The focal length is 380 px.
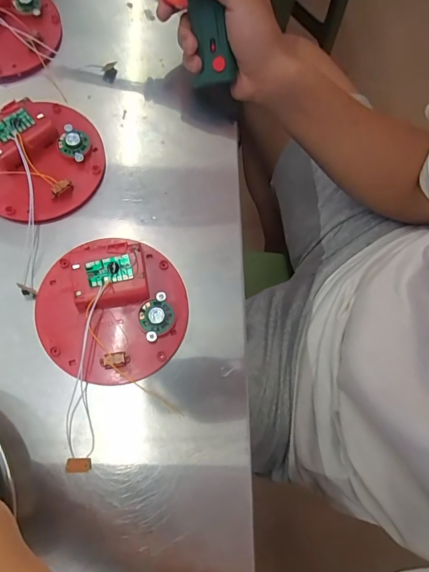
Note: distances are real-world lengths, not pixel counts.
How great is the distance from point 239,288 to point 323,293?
0.15 m

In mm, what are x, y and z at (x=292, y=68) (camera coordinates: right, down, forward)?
(70, -200, 367)

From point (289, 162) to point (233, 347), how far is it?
11.65 inches

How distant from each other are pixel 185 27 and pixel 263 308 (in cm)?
32.2

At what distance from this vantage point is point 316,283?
1.552 ft

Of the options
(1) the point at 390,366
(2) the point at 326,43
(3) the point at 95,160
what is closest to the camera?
(1) the point at 390,366

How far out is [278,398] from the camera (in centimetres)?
43.6

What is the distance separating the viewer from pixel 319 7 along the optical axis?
1126 mm

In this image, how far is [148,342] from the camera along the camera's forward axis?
0.30 meters

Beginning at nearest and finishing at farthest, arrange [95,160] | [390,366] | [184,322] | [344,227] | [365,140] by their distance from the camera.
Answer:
[390,366] < [184,322] < [95,160] < [365,140] < [344,227]

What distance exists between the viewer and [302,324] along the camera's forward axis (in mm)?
452

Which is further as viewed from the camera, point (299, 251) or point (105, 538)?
point (299, 251)

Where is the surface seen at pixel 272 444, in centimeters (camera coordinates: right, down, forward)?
(6.6, 18.3, 43.7)

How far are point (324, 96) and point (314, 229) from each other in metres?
0.20

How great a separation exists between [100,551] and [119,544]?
0.058ft

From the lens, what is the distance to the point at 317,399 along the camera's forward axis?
40.8 centimetres

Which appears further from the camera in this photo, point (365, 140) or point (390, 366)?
point (365, 140)

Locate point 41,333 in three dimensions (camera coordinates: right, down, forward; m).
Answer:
(-0.142, 0.040, 0.296)

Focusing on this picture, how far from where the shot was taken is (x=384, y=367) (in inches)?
11.38

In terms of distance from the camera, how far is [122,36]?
0.50 m

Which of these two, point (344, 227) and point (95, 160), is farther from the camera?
point (344, 227)

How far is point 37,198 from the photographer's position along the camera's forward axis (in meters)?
0.33

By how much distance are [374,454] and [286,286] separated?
0.24m
